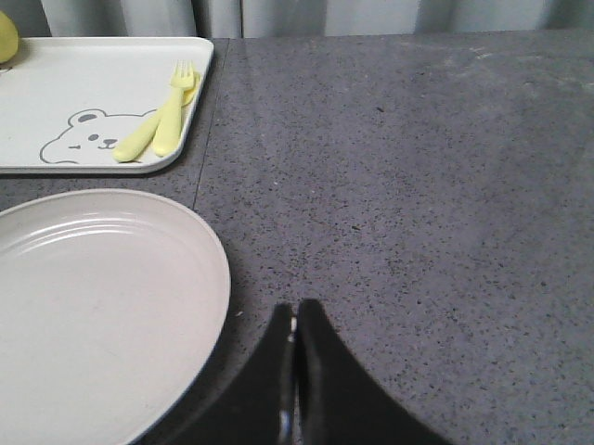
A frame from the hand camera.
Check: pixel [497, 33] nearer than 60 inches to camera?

yep

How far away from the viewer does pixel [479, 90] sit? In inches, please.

19.2 inches

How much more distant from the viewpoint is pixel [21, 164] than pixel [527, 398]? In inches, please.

6.1 inches

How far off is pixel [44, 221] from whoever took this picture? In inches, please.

12.8 inches

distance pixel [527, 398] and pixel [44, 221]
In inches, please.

12.7 inches

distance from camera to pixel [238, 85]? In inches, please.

19.9 inches

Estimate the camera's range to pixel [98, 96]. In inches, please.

18.9 inches

